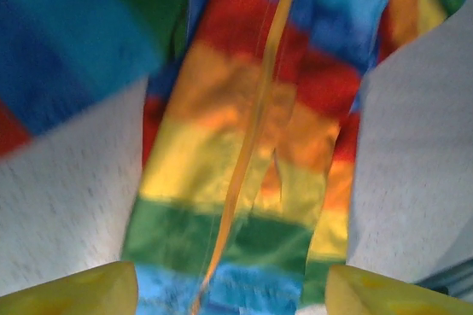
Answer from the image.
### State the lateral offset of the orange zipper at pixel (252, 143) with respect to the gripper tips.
Estimate: 1.6 centimetres to the right.

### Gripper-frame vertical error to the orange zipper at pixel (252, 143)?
Go 3.5 centimetres down.

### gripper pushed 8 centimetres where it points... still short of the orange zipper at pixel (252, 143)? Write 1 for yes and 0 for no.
1

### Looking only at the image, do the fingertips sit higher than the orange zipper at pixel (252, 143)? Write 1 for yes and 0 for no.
0.

